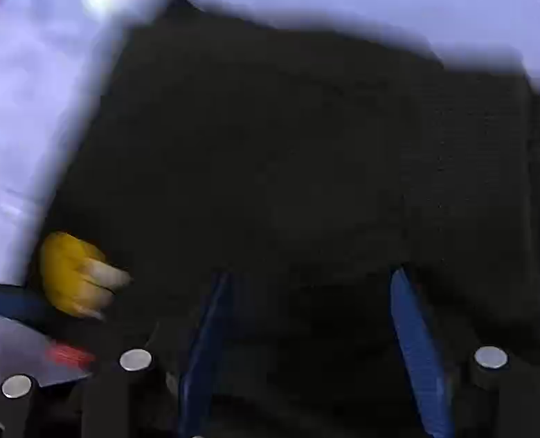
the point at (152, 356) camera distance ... 0.084 m
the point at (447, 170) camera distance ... 0.145 m
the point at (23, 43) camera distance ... 0.454 m
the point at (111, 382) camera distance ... 0.075 m
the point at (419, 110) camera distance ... 0.156 m
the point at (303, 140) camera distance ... 0.175 m
